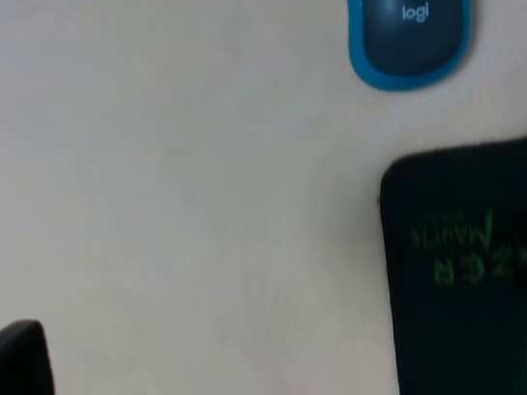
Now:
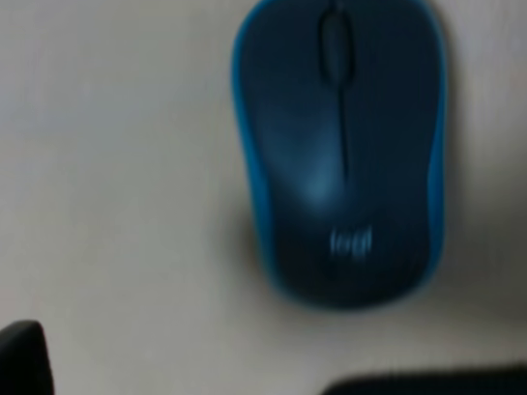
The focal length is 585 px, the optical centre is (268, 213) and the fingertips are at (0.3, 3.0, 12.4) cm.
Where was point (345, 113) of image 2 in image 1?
out of view
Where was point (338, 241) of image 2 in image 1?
[407, 13]
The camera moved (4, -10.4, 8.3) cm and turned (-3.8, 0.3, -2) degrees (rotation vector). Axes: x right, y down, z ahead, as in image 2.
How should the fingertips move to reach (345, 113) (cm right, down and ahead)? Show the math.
Same point in image 1: out of view, so can't triangulate
Depth by eye ≈ 15.0 cm
Right of the camera = (x - centre x) * depth / focal length = (345 - 268) * 15.0 / 585 = 2.0 cm
Down from the camera = (y - centre y) * depth / focal length = (113 - 213) * 15.0 / 585 = -2.6 cm
From the fingertips = (right, down, depth) - fingertips = (2.0, -2.6, 15.0) - (0.3, 3.0, 12.4) = (1.7, -5.6, 2.6) cm
Would closing now pinch that exact spot? no
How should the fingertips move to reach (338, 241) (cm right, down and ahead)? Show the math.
Same point in image 1: (407, 13)
Lens distortion: small
Corrected for the turn = (407, 13) rotated by (3.8, -0.3, 2) degrees = (415, -26)
Parallax in y = -26 - 241 = -267 px
Pixels from centre = -26 - 213 = -239 px
Depth = (focal length * move down - pixels from centre * move ahead) / parallax = (585 * (-10.4) - (-239) * 8.3) / (-267) = (-6084 - (-1983.7)) / (-267) = -4100.3 / (-267) = 15.4 cm
Right of the camera = (x - centre x) * depth / focal length = (338 - 268) * 15.4 / 585 = 1.8 cm
Down from the camera = (y - centre y) * depth / focal length = (241 - 213) * 15.4 / 585 = 0.7 cm
From the fingertips = (right, down, depth) - fingertips = (1.8, 0.7, 15.4) - (0.3, 3.0, 12.4) = (1.5, -2.3, 3.0) cm
Would closing now pinch that exact spot? no
